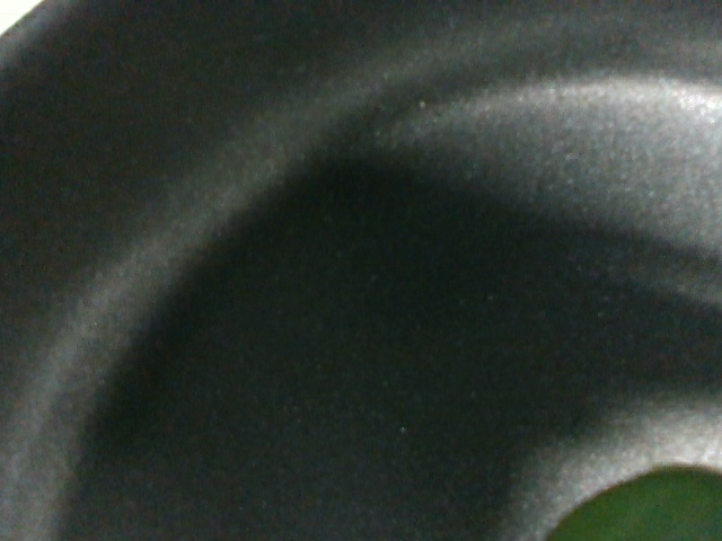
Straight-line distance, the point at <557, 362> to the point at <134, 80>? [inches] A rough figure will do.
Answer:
It comes to 3in.
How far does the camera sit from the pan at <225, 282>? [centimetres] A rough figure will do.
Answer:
Maybe 11cm.
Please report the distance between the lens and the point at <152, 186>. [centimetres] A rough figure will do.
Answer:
That's 10cm.
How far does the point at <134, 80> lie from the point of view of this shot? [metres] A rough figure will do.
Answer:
The point at <134, 80> sits about 0.09m away.
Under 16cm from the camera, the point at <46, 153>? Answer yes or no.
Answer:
Yes
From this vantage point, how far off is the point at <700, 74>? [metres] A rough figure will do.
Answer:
Close to 0.10m.
